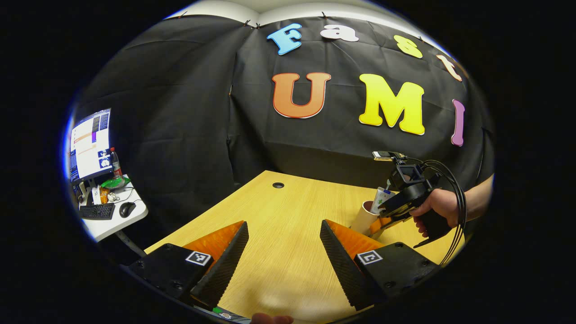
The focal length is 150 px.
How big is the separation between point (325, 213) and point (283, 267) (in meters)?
0.224

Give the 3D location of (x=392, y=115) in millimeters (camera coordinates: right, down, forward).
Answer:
(480, -252, 485)

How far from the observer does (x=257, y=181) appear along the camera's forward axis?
1.792 feet

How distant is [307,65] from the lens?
1.863 ft

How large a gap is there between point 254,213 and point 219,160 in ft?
1.414

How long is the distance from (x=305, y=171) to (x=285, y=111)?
1.105 feet

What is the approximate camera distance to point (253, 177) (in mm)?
728

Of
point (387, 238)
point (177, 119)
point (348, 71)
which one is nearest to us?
point (387, 238)

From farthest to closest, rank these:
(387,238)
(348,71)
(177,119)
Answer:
(348,71)
(177,119)
(387,238)

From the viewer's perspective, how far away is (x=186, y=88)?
437 millimetres

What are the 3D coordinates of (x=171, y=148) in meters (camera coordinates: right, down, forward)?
(-0.493, -0.073, 0.454)

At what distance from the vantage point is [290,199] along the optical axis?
0.441 metres

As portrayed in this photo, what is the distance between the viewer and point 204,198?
1.986 feet

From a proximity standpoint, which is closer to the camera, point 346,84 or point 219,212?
point 219,212

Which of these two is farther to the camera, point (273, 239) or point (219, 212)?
point (219, 212)

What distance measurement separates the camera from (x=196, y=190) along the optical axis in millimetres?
574

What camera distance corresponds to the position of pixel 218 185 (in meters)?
0.664

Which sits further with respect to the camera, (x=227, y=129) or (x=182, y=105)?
(x=227, y=129)

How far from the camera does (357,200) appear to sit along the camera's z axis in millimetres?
458

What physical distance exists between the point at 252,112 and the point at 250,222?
555mm

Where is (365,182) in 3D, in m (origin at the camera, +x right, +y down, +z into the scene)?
(0.353, 0.098, 0.572)

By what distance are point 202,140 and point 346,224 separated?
677mm

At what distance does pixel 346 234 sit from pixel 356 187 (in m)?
0.525
